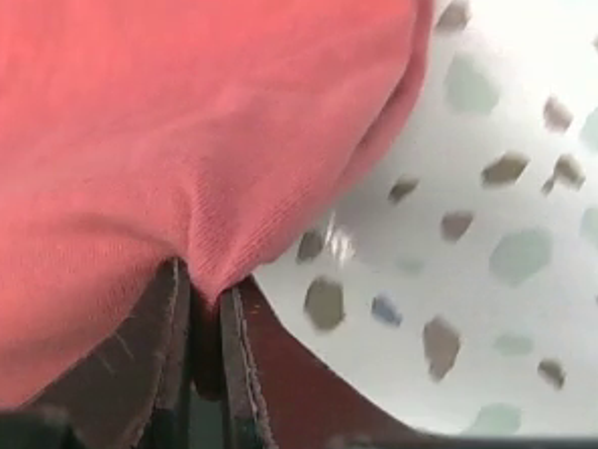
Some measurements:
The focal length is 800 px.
(1) Which one is more distant from the lens: the spot at x=196, y=189 or the spot at x=3, y=69?
(A) the spot at x=3, y=69 (B) the spot at x=196, y=189
Solution: A
(2) Which one is more distant from the lens: the spot at x=253, y=223 or the spot at x=19, y=100?
(A) the spot at x=253, y=223 (B) the spot at x=19, y=100
Solution: B
(3) Estimate how far from the lens the spot at x=463, y=209 is.
(A) 26.4 centimeters (B) 55.4 centimeters (C) 115.9 centimeters
Solution: A
(4) Give the 3D distance separating the spot at x=253, y=223 and the spot at x=225, y=94.
(A) 8.3 centimeters (B) 22.0 centimeters (C) 13.5 centimeters
Solution: C
(5) What's the camera depth reading for the spot at x=225, y=94?
(A) 26.3 centimeters (B) 17.5 centimeters
Solution: A
